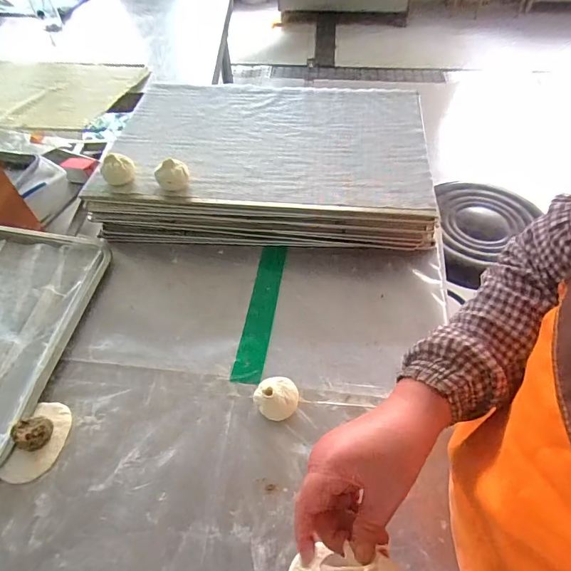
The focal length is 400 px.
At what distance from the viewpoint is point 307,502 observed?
29.0 centimetres

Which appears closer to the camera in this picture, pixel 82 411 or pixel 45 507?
pixel 45 507

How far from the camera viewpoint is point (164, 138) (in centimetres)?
78.4

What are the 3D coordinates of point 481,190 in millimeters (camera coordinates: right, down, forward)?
(490, -237, 1006)

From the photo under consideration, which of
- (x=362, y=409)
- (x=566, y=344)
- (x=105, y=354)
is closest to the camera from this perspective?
(x=566, y=344)

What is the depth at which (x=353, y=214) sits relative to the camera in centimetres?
65.1

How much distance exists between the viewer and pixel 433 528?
449 mm

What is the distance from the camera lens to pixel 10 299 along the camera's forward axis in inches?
25.73

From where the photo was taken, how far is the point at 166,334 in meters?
0.62

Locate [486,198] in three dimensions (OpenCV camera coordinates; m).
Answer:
(0.497, -0.214, 0.995)

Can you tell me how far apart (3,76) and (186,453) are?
1171 mm

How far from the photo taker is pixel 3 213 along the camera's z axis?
107.0 cm

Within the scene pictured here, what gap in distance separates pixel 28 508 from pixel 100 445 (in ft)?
0.32

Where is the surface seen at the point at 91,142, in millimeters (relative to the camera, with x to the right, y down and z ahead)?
(-976, -718, 2026)

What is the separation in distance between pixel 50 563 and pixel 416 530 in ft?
1.33

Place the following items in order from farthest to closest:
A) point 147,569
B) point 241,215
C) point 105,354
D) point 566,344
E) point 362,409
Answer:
point 241,215
point 105,354
point 362,409
point 147,569
point 566,344

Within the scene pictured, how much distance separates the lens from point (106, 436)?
0.53 meters

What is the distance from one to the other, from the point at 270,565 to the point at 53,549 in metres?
0.24

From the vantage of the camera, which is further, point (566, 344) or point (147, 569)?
point (147, 569)

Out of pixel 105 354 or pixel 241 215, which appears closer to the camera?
pixel 105 354

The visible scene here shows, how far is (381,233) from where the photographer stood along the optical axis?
67.0 cm

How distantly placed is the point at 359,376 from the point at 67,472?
1.293ft

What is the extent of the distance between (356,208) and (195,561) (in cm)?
52.4
